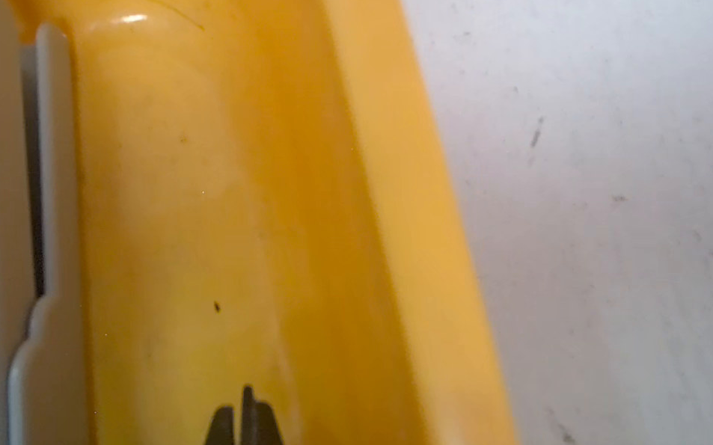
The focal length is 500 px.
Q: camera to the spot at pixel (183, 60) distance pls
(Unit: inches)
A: 4.5 in.
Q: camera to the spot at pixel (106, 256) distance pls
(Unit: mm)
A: 115 mm.
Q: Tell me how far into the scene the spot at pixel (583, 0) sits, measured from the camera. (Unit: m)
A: 0.133 m.
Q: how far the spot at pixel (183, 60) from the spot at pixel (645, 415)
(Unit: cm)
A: 12.8 cm.
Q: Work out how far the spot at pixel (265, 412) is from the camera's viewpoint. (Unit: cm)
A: 8.7 cm.
